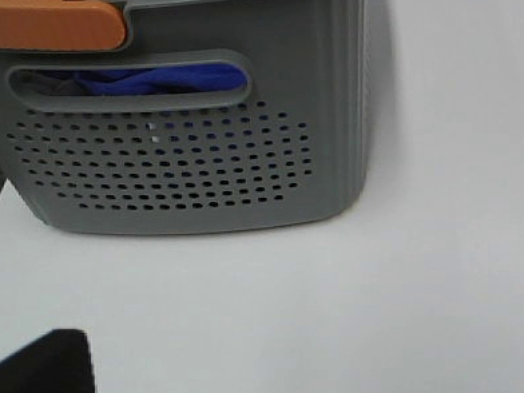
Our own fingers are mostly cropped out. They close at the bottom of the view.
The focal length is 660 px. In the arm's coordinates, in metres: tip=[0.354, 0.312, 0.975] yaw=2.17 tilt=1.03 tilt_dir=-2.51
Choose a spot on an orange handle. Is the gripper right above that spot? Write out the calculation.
Orange handle: pixel (27, 20)
Where the gripper would land: below the image
Offset right in the image ≈ -0.145 m
Offset up in the image ≈ 0.192 m
Image right, in the arm's axes = (cos(yaw), sin(yaw)) = (cos(2.17), sin(2.17)) = (-0.564, 0.826)
Image up, in the arm's axes = (-sin(yaw), cos(yaw)) = (-0.826, -0.564)
Move = offset right × image right + offset up × image up = -0.145 × (-0.564, 0.826) + 0.192 × (-0.826, -0.564) = (-0.077, -0.228) m
New position = tip + move = (0.354, 0.312) + (-0.077, -0.228) = (0.277, 0.084) m
Distance to move = √((-0.077)² + (-0.228)²) = 0.241 m
Lined up (within 0.02 m)? 0.241 ≥ 0.02, so no
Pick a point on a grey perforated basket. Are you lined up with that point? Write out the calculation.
Grey perforated basket: pixel (186, 151)
Where the gripper would land: below the image
Offset right in the image ≈ -0.101 m
Offset up in the image ≈ 0.206 m
Image right, in the arm's axes = (cos(yaw), sin(yaw)) = (cos(2.17), sin(2.17)) = (-0.564, 0.826)
Image up, in the arm's axes = (-sin(yaw), cos(yaw)) = (-0.826, -0.564)
Move = offset right × image right + offset up × image up = -0.101 × (-0.564, 0.826) + 0.206 × (-0.826, -0.564) = (-0.113, -0.200) m
New position = tip + move = (0.354, 0.312) + (-0.113, -0.200) = (0.241, 0.112) m
Distance to move = √((-0.113)² + (-0.200)²) = 0.230 m
Lined up (within 0.02 m)? 0.230 ≥ 0.02, so no
